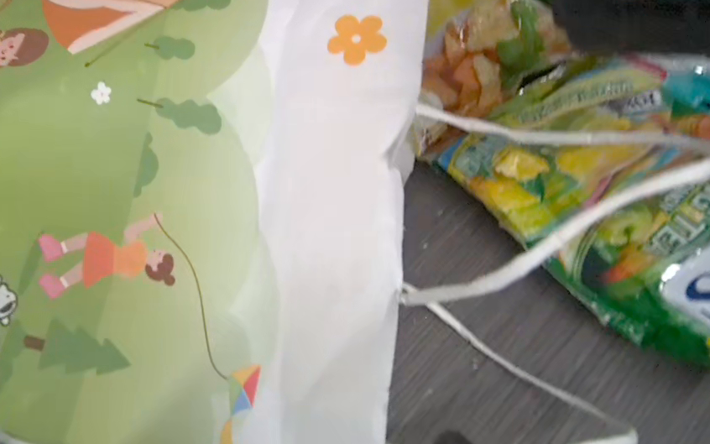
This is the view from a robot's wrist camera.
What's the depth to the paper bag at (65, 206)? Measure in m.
The depth is 0.194 m.
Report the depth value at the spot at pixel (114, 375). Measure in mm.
The depth is 183 mm.
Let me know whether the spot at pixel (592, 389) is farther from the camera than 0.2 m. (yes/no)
Yes.
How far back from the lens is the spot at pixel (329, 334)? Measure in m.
Depth: 0.210 m.
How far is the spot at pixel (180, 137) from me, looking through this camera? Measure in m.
That's 0.218 m.
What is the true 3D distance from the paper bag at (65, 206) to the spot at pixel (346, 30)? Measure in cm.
approx 13.8 cm
